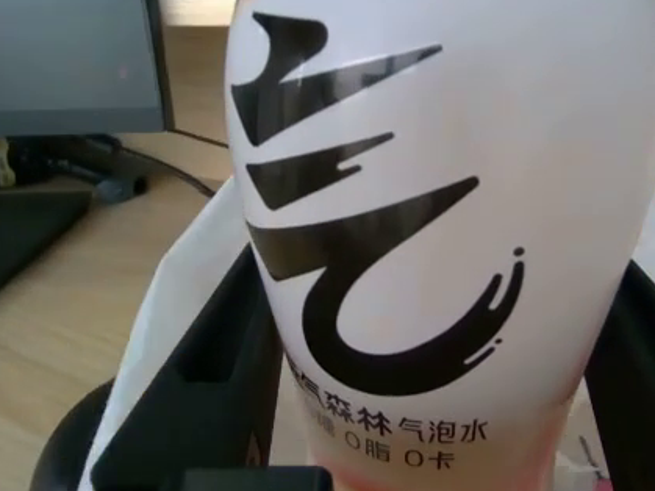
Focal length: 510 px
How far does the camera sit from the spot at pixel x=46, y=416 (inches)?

10.8

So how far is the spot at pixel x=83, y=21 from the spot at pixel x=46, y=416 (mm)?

217

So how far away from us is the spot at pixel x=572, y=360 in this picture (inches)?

3.2

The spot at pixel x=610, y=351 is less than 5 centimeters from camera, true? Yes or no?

no

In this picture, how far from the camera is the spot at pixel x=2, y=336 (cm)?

33.5

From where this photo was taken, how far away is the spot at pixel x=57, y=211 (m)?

0.449

